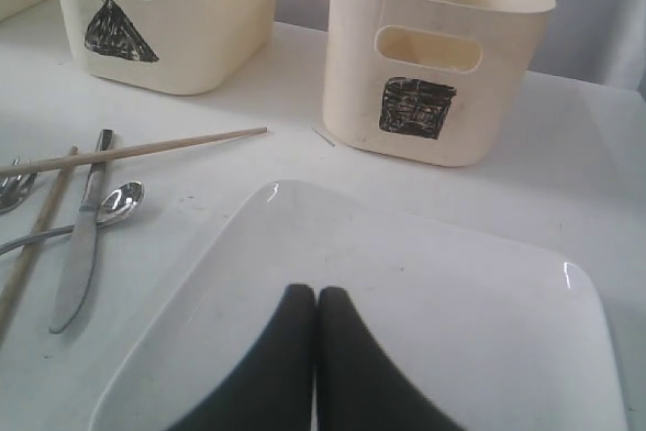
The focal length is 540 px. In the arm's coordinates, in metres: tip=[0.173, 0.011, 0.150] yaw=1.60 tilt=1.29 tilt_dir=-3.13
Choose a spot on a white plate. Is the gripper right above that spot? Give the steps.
White plate: at (461, 299)
Where the gripper would land: below the picture
Error right in the picture ≈ 0.109 m
Error up in the picture ≈ 0.158 m
Picture right, in the arm's axes = (cos(yaw), sin(yaw)) = (cos(1.60), sin(1.60)) = (-0.029, 1.000)
Picture up, in the arm's axes = (-sin(yaw), cos(yaw)) = (-1.000, -0.029)
Move = error right × picture right + error up × picture up = 0.109 × (-0.029, 1.000) + 0.158 × (-1.000, -0.029) = (-0.161, 0.104) m
Goal = tip + move = (0.173, 0.011) + (-0.161, 0.104) = (0.012, 0.115) m
Length of the move = √((-0.161)² + 0.104²) = 0.192 m
Lined up (within 0.02 m)? 0.192 ≥ 0.02, so no
